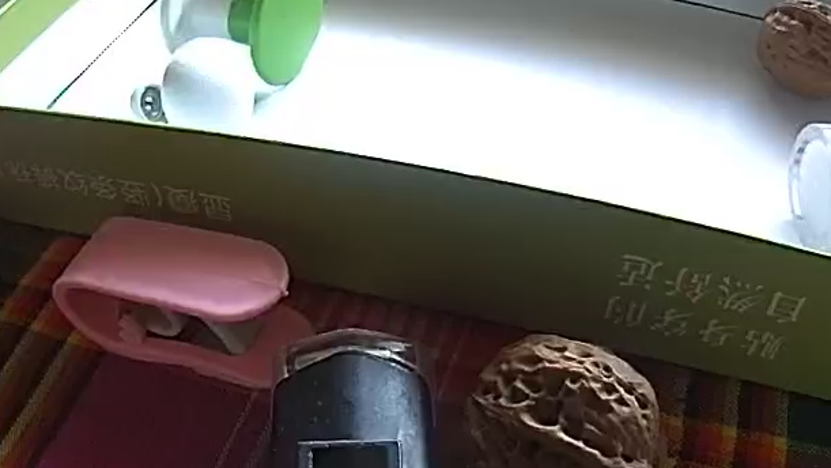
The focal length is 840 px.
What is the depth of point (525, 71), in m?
0.209
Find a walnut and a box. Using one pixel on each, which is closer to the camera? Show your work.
Walnut: at (559, 423), depth ≈ 11.5 cm
Box: at (529, 123), depth ≈ 19.4 cm
Depths: 11.5 < 19.4
Closer to the camera: walnut
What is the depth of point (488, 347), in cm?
15.4
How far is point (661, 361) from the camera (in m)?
0.150
